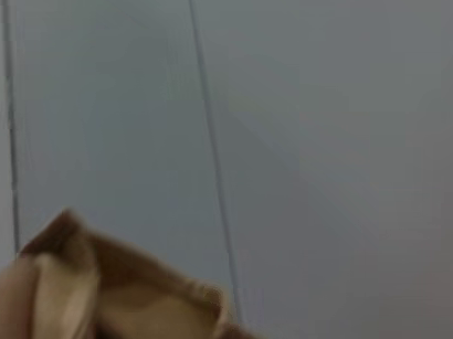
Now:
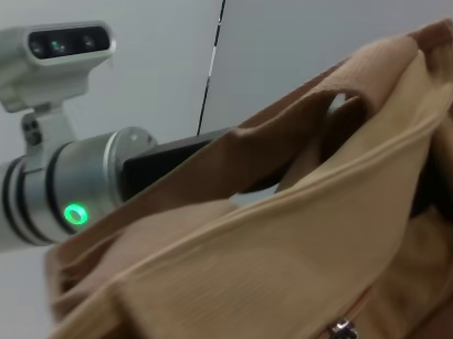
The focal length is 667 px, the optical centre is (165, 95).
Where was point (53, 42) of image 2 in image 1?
out of view
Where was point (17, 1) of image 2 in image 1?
out of view
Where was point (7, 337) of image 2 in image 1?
out of view
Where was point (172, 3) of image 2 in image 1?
out of view
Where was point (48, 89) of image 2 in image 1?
out of view
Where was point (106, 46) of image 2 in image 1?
out of view
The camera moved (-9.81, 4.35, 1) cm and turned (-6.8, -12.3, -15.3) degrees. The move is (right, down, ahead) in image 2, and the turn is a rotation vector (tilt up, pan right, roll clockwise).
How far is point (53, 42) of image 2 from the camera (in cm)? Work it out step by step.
Match in image 1: out of view, so can't triangulate
Depth by eye ≈ 34.4 cm
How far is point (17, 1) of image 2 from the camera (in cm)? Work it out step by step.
Match in image 1: out of view, so can't triangulate
Depth by eye ≈ 86.6 cm
